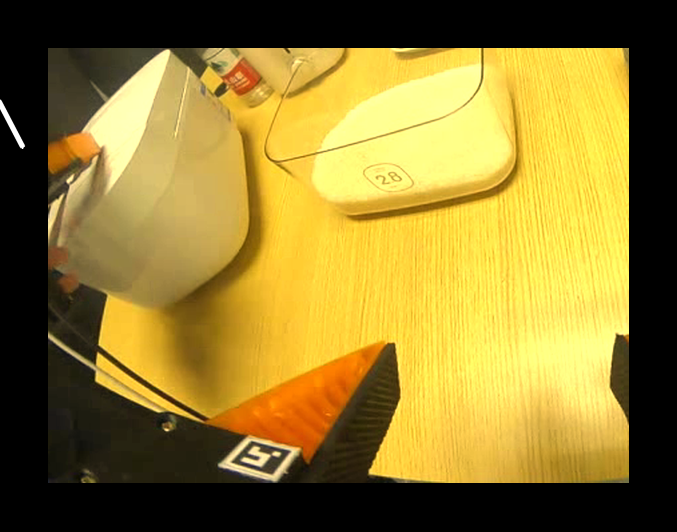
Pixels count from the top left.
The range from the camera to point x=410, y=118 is 40.5 centimeters.
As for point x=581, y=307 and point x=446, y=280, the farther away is point x=446, y=280.
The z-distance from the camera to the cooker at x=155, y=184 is 37.1 centimeters.
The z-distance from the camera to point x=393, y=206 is 36.7 centimeters.
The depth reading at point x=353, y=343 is 36.5 centimeters.
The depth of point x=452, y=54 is 35.9 centimeters.
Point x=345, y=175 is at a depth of 33.2 centimeters.
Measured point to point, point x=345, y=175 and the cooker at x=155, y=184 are 18.5 centimeters apart.
